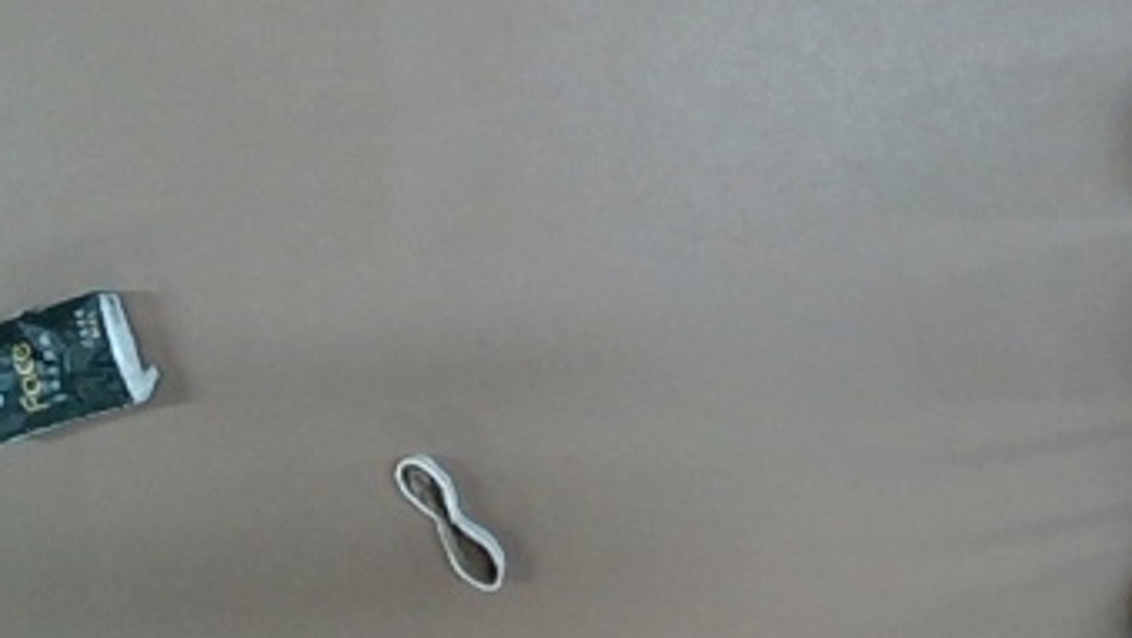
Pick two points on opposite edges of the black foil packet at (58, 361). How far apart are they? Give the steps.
Physical span ≈ 5.4 cm
Edge pixels: (42, 310), (77, 421)
Span in pixels = √((77 − 42)² + (421 − 310)²) = 116 px
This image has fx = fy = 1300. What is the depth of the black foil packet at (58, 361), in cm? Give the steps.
Depth = focal length × physical span / span in pixels = 1300 × 5.4 / 116 = 60.5 cm
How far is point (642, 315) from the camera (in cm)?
61.3
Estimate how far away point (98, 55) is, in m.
0.59
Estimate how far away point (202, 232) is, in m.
0.61
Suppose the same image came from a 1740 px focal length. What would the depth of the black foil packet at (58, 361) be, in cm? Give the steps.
Depth = focal length × physical span / span in pixels = 1740 × 5.4 / 116 = 81.0 cm
